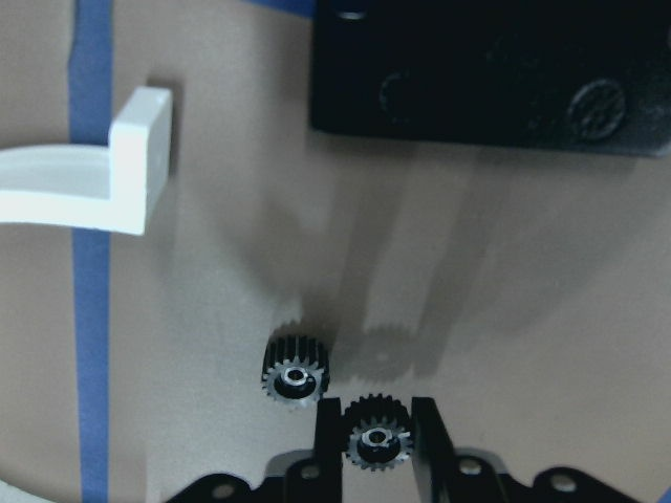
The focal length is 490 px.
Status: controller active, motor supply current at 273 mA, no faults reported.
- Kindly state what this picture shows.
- The picture shows a black gripper holding a small toothed gear above a beige surface, with a similar gear, a curved white part, a flat black object and blue tape nearby.
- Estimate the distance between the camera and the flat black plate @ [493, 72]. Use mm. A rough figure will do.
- The flat black plate @ [493, 72] has a depth from the camera of 106 mm.
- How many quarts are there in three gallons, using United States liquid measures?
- There are 12 quarts in three gallons.
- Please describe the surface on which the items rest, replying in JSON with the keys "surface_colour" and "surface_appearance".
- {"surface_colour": "brownish beige", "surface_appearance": "flat and plain, with strips of blue tape"}
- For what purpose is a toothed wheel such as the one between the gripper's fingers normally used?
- It is normally used to transmit rotary motion and torque by meshing with other toothed parts.
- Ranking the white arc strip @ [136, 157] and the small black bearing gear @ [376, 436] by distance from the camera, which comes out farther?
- Depth comparison of the white arc strip @ [136, 157] and the small black bearing gear @ [376, 436]: the farther is the small black bearing gear.
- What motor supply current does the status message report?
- The status message reports a motor supply current of 273 mA.
